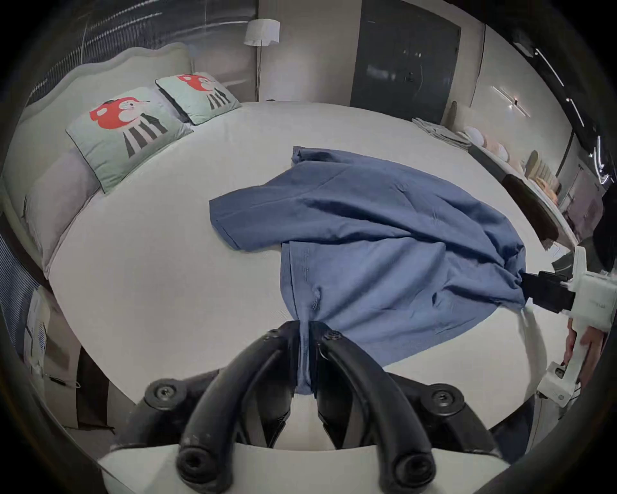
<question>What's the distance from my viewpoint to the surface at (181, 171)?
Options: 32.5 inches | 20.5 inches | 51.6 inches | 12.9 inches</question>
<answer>12.9 inches</answer>
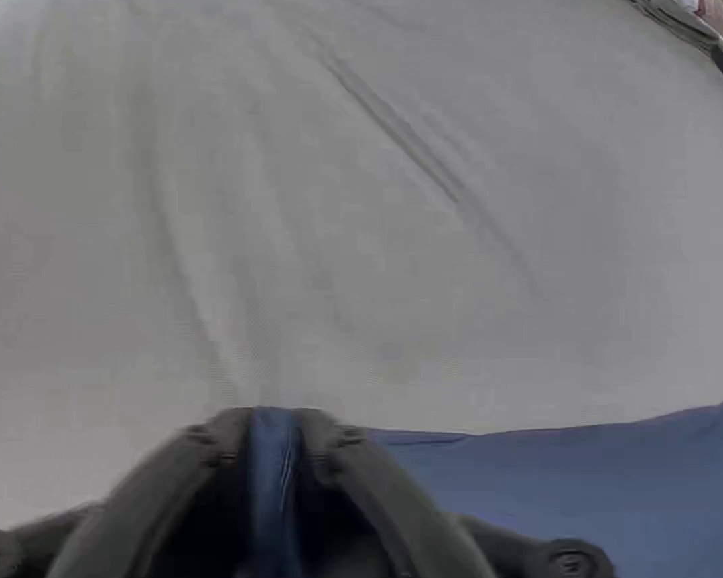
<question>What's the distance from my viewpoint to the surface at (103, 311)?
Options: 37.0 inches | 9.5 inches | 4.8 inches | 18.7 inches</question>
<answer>4.8 inches</answer>
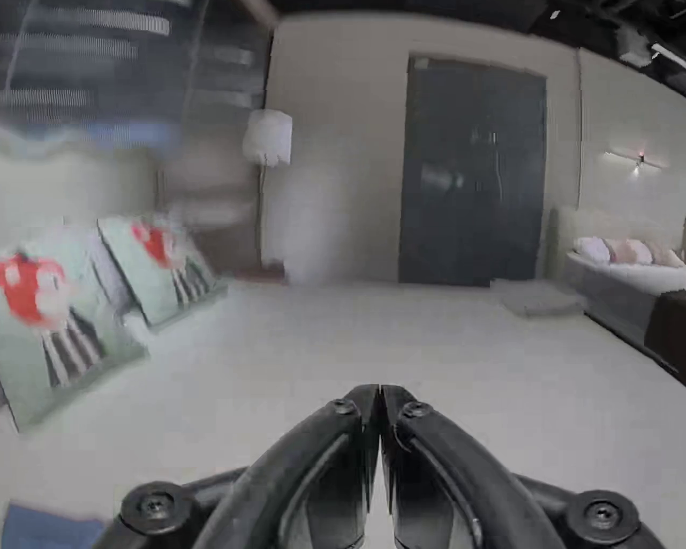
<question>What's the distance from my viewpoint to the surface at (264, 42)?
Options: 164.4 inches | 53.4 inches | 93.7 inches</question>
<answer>93.7 inches</answer>
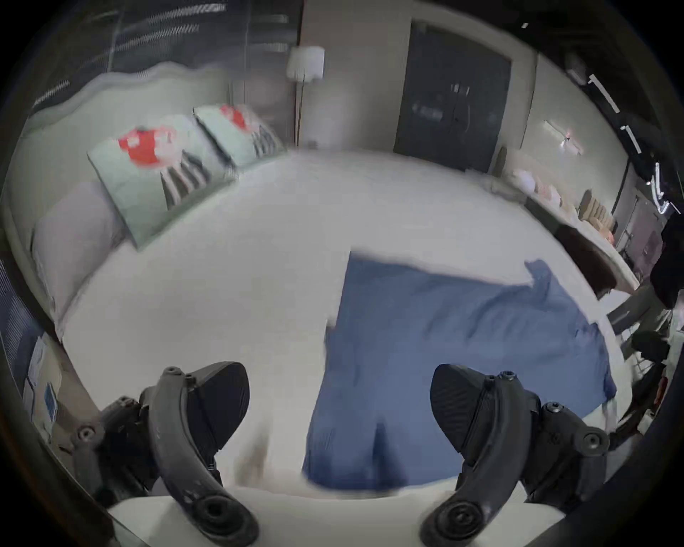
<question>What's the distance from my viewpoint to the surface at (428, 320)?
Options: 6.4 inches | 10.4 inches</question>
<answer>10.4 inches</answer>
